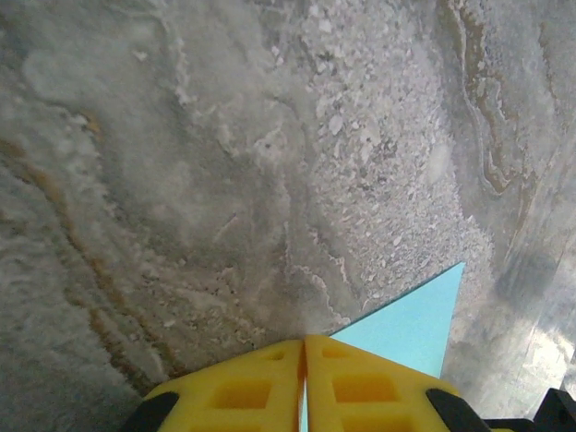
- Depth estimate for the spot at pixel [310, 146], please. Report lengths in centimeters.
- The spot at pixel [310, 146] sits about 7.5 centimeters away.
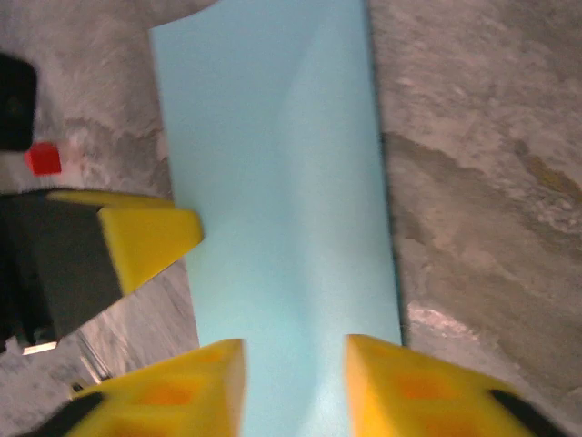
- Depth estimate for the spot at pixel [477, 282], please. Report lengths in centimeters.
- The spot at pixel [477, 282] sits about 9.1 centimeters away.
